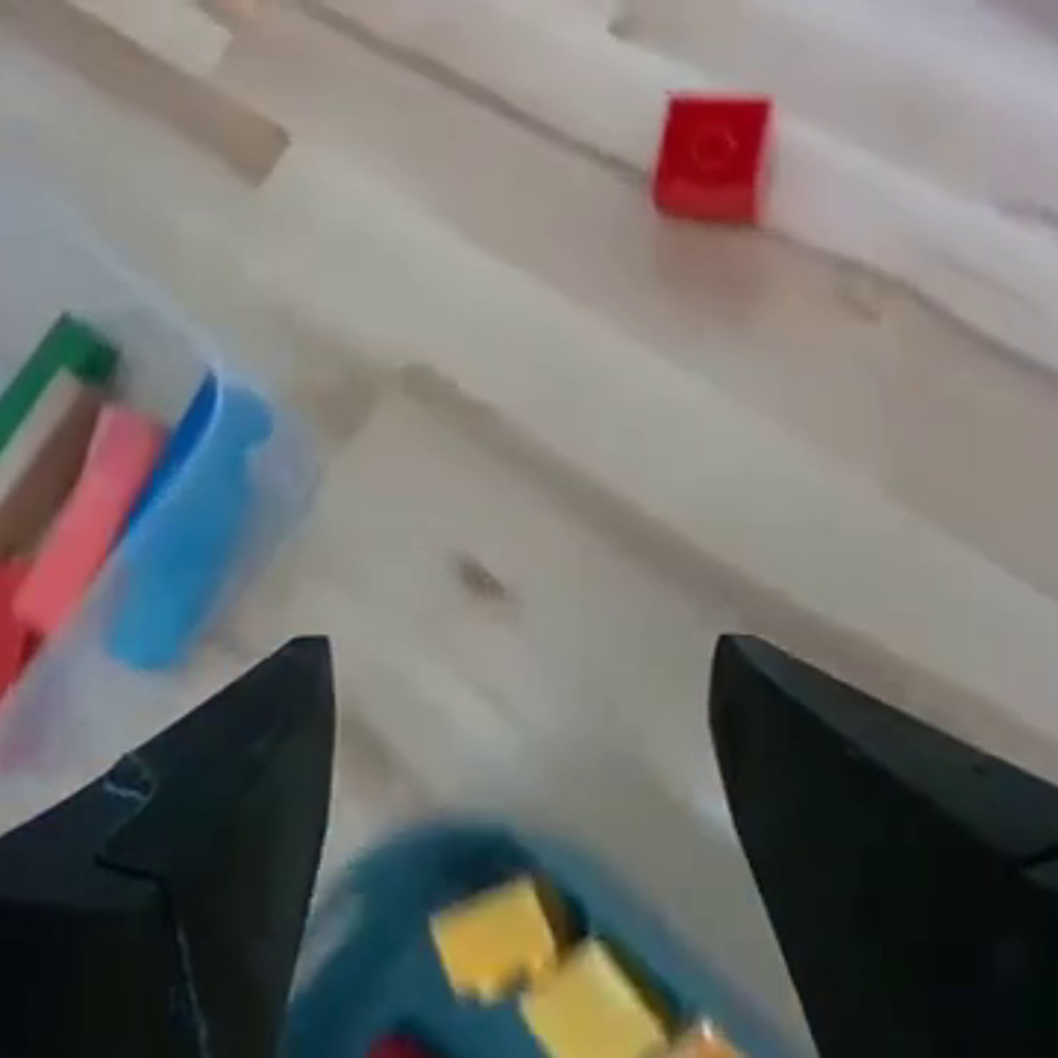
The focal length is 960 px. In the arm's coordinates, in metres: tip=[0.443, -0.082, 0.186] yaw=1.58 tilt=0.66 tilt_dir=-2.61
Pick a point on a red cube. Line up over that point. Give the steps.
Red cube: pixel (715, 142)
Where the gripper would land: (720, 704)
Gap right in the image ≈ 0.010 m
Gap up in the image ≈ 0.168 m
Image right, in the arm's axes = (cos(yaw), sin(yaw)) = (cos(1.58), sin(1.58)) = (-0.009, 1.000)
Image up, in the arm's axes = (-sin(yaw), cos(yaw)) = (-1.000, -0.009)
Move = gap right × image right + gap up × image up = 0.010 × (-0.009, 1.000) + 0.168 × (-1.000, -0.009) = (-0.168, 0.008) m
Target = tip + move = (0.443, -0.082) + (-0.168, 0.008) = (0.275, -0.074) m
Distance to move = √((-0.168)² + 0.008²) = 0.168 m
Lined up before moving (within 0.02 m)? 0.168 ≥ 0.02, so no
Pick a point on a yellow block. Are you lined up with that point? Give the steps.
Yellow block: pixel (495, 930)
Where the gripper would land: (720, 704)
Gap right in the image ≈ -0.060 m
Gap up in the image ≈ -0.061 m
Image right, in the arm's axes = (cos(yaw), sin(yaw)) = (cos(1.58), sin(1.58)) = (-0.009, 1.000)
Image up, in the arm's axes = (-sin(yaw), cos(yaw)) = (-1.000, -0.009)
Move = gap right × image right + gap up × image up = -0.060 × (-0.009, 1.000) + (-0.061) × (-1.000, -0.009) = (0.062, -0.059) m
Target = tip + move = (0.443, -0.082) + (0.062, -0.059) = (0.505, -0.141) m
Distance to move = √(0.062² + (-0.059)²) = 0.086 m
Lined up (within 0.02 m)? 0.086 ≥ 0.02, so no
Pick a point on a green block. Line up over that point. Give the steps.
Green block: pixel (77, 351)
Where the gripper would land: (720, 704)
Gap right in the image ≈ -0.222 m
Gap up in the image ≈ 0.128 m
Image right, in the arm's axes = (cos(yaw), sin(yaw)) = (cos(1.58), sin(1.58)) = (-0.009, 1.000)
Image up, in the arm's axes = (-sin(yaw), cos(yaw)) = (-1.000, -0.009)
Move = gap right × image right + gap up × image up = -0.222 × (-0.009, 1.000) + 0.128 × (-1.000, -0.009) = (-0.126, -0.223) m
Target = tip + move = (0.443, -0.082) + (-0.126, -0.223) = (0.317, -0.305) m
Distance to move = √((-0.126)² + (-0.223)²) = 0.256 m
Lined up before moving (within 0.02 m)? 0.256 ≥ 0.02, so no
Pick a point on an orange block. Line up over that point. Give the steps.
Orange block: pixel (127, 439)
Where the gripper would land: (720, 704)
Gap right in the image ≈ -0.188 m
Gap up in the image ≈ 0.089 m
Image right, in the arm's axes = (cos(yaw), sin(yaw)) = (cos(1.58), sin(1.58)) = (-0.009, 1.000)
Image up, in the arm's axes = (-sin(yaw), cos(yaw)) = (-1.000, -0.009)
Move = gap right × image right + gap up × image up = -0.188 × (-0.009, 1.000) + 0.089 × (-1.000, -0.009) = (-0.087, -0.189) m
Target = tip + move = (0.443, -0.082) + (-0.087, -0.189) = (0.356, -0.271) m
Distance to move = √((-0.087)² + (-0.189)²) = 0.208 m
Lined up before moving (within 0.02 m)? 0.208 ≥ 0.02, so no
